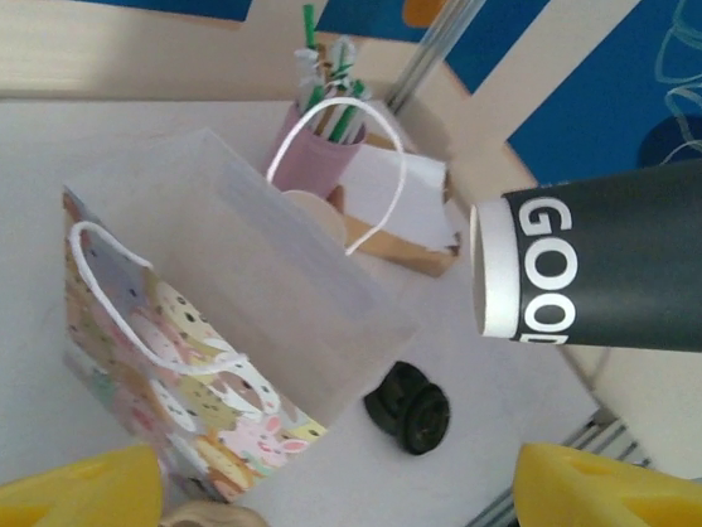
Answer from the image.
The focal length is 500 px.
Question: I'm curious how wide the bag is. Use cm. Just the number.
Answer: 20.7

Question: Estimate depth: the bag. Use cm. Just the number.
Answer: 32.6

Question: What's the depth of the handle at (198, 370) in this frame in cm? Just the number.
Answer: 30.8

